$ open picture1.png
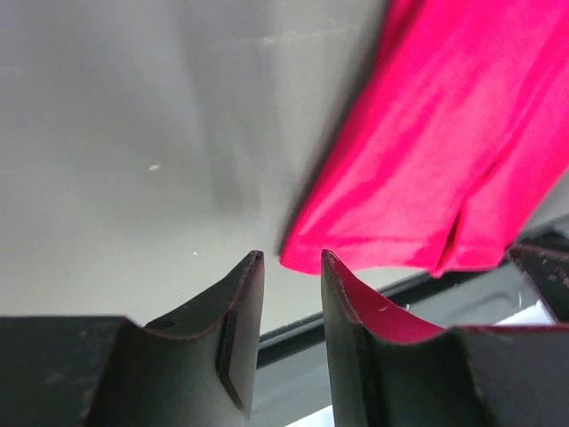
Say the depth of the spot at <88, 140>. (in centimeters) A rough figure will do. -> 12cm
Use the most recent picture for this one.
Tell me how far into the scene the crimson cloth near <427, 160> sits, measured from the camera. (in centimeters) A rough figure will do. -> 19cm
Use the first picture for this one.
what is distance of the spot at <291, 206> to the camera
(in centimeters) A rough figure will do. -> 18cm
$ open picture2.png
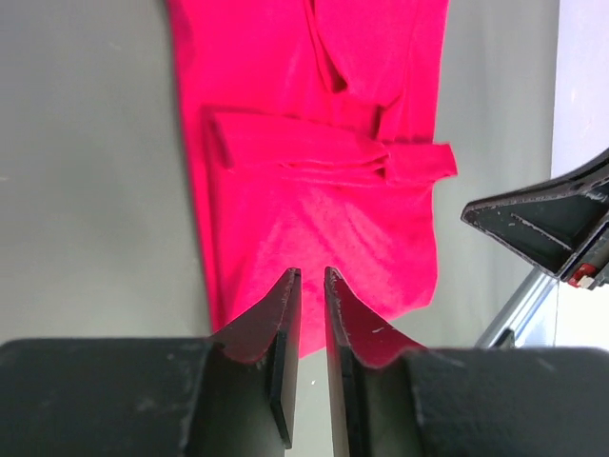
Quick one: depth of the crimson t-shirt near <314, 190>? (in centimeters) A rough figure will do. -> 24cm
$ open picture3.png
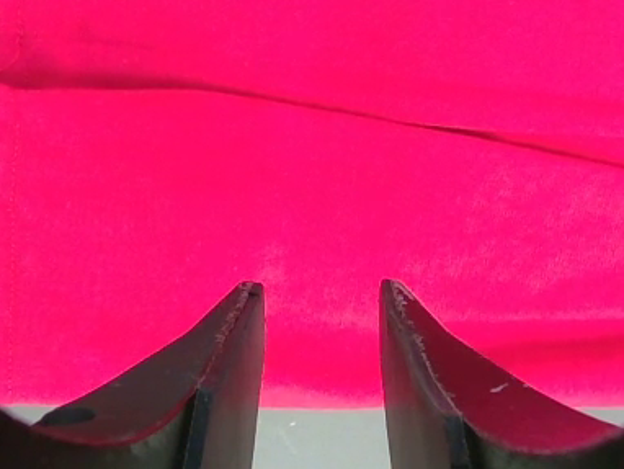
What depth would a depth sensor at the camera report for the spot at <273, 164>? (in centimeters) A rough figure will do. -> 18cm
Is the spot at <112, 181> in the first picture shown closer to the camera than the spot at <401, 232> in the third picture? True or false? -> true
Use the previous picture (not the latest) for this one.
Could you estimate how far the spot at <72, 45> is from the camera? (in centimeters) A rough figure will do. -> 16cm
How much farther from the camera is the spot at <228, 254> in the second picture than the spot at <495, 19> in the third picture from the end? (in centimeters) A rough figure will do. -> 6cm
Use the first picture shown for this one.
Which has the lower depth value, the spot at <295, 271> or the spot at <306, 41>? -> the spot at <306, 41>
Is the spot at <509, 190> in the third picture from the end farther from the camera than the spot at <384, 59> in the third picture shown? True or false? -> true
